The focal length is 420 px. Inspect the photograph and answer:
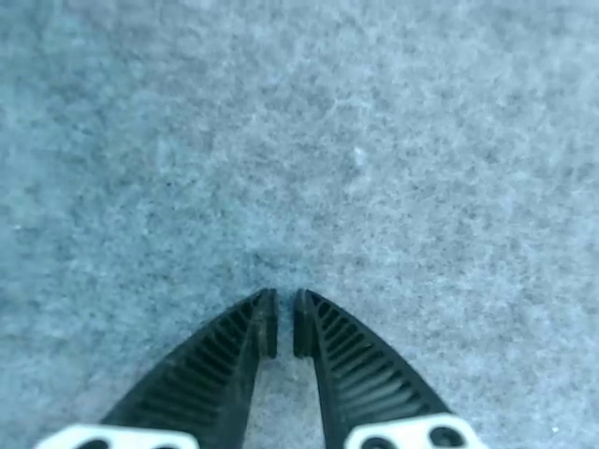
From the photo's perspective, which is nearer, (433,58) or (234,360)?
(234,360)

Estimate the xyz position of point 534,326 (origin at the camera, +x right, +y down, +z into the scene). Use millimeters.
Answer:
(69, 31, 131)

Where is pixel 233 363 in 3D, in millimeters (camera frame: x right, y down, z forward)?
(-17, 30, 93)

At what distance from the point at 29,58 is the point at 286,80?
0.212ft

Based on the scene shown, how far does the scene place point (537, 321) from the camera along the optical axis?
0.131 metres

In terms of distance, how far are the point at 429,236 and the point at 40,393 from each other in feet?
0.382

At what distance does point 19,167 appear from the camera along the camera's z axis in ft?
0.355

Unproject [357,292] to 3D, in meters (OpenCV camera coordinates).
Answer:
(0.014, 0.020, 0.123)

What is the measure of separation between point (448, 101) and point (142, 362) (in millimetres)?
113

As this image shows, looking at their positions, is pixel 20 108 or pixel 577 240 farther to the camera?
pixel 577 240

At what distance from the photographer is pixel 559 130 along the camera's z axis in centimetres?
12.6

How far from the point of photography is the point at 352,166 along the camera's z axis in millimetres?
118

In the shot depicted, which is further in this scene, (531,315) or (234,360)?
(531,315)

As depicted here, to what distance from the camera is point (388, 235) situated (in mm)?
122

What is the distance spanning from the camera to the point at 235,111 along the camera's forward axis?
0.112 metres

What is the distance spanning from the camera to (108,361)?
0.381 feet

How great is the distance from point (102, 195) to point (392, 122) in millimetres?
81

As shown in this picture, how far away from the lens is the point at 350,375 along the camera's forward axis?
89mm

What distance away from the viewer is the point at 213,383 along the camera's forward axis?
8.8cm

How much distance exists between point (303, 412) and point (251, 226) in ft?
0.187

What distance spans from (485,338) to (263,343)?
70 mm
